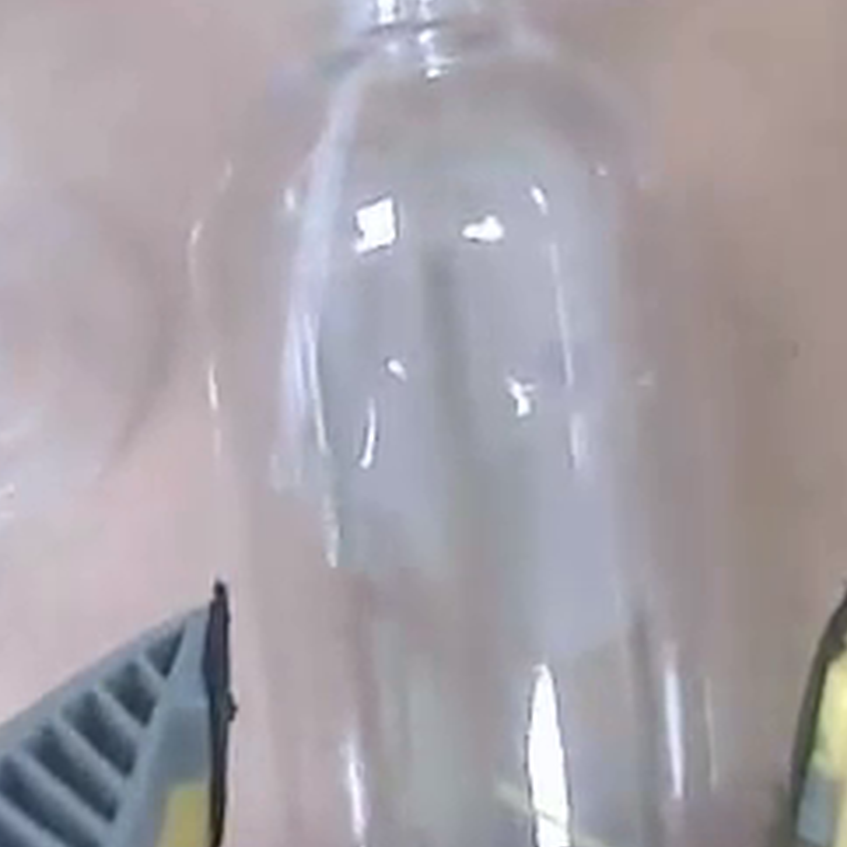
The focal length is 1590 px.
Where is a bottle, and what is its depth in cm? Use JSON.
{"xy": [421, 264], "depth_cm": 15.2}
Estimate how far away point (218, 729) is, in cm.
12.3
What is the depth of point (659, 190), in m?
0.16
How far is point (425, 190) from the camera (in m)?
0.15
